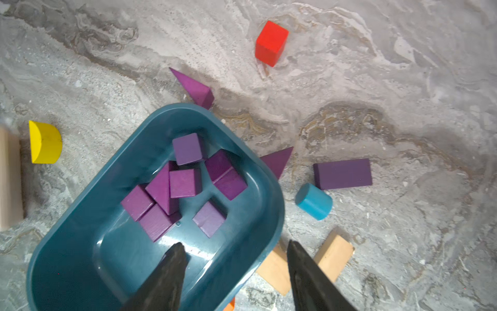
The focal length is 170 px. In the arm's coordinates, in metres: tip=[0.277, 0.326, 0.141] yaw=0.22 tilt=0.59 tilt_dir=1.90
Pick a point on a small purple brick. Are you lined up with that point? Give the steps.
Small purple brick: pixel (156, 223)
Going straight down, the gripper lands at: (246, 209)
Gap right in the picture ≈ -0.103 m
Gap up in the picture ≈ -0.012 m
Picture right, in the arm's axes = (cos(yaw), sin(yaw)) = (cos(0.22), sin(0.22)) = (0.976, 0.218)
Picture up, in the arm's axes = (-sin(yaw), cos(yaw)) = (-0.218, 0.976)
Move = gap right * picture right + gap up * picture up = -0.103 * (0.976, 0.218) + (-0.012) * (-0.218, 0.976) = (-0.098, -0.034) m
Target = tip + move = (0.277, 0.326) + (-0.098, -0.034) = (0.179, 0.292) m
Distance to move = sqrt((-0.098)^2 + (-0.034)^2) = 0.104 m
Lined up (within 0.02 m)? 0.104 >= 0.02, so no
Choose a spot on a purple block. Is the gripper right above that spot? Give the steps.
Purple block: pixel (340, 174)
Going straight down, the gripper lands at: (246, 209)
Gap right in the picture ≈ 0.113 m
Gap up in the picture ≈ 0.041 m
Picture right, in the arm's axes = (cos(yaw), sin(yaw)) = (cos(0.22), sin(0.22)) = (0.976, 0.218)
Picture up, in the arm's axes = (-sin(yaw), cos(yaw)) = (-0.218, 0.976)
Move = gap right * picture right + gap up * picture up = 0.113 * (0.976, 0.218) + 0.041 * (-0.218, 0.976) = (0.101, 0.065) m
Target = tip + move = (0.277, 0.326) + (0.101, 0.065) = (0.378, 0.391) m
Distance to move = sqrt(0.101^2 + 0.065^2) = 0.120 m
Lined up (within 0.02 m)? 0.120 >= 0.02, so no
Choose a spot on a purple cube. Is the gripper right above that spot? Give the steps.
Purple cube: pixel (185, 179)
Going straight down, the gripper lands at: (246, 209)
Gap right in the picture ≈ -0.070 m
Gap up in the picture ≈ 0.034 m
Picture right, in the arm's axes = (cos(yaw), sin(yaw)) = (cos(0.22), sin(0.22)) = (0.976, 0.218)
Picture up, in the arm's axes = (-sin(yaw), cos(yaw)) = (-0.218, 0.976)
Move = gap right * picture right + gap up * picture up = -0.070 * (0.976, 0.218) + 0.034 * (-0.218, 0.976) = (-0.076, 0.018) m
Target = tip + move = (0.277, 0.326) + (-0.076, 0.018) = (0.201, 0.344) m
Distance to move = sqrt((-0.076)^2 + 0.018^2) = 0.078 m
Lined up (within 0.02 m)? 0.078 >= 0.02, so no
